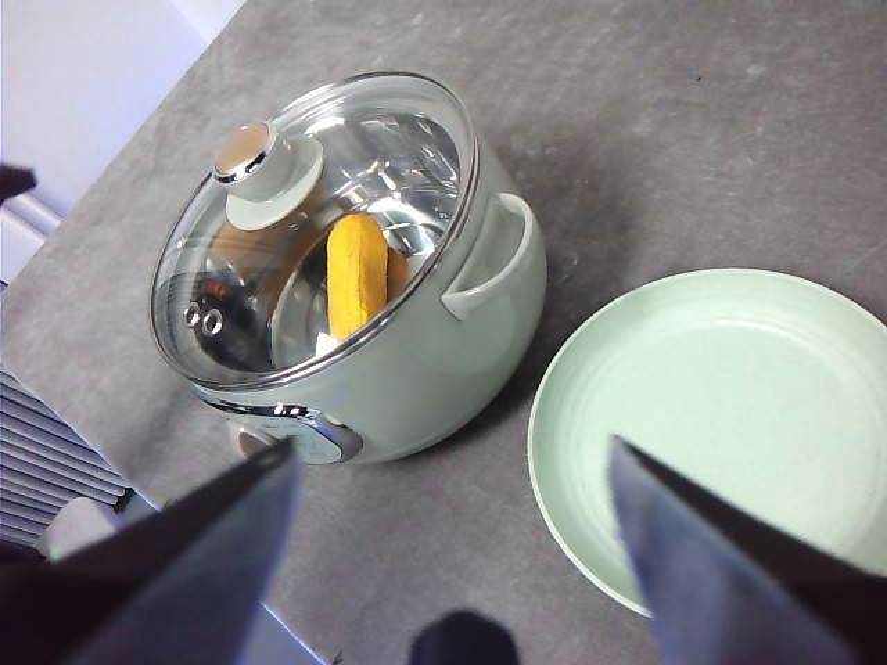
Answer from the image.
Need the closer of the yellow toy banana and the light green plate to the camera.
light green plate

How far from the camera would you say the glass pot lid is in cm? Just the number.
45.9

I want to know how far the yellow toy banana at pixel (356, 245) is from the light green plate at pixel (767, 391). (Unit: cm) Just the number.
27.2

